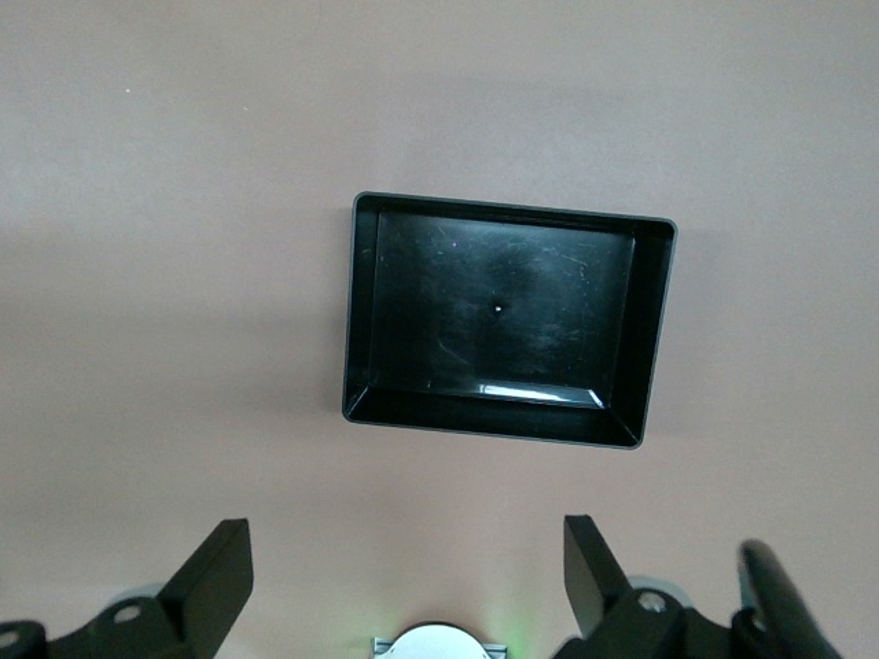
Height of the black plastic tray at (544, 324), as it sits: 0.078 m.
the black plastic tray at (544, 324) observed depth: 0.638 m.
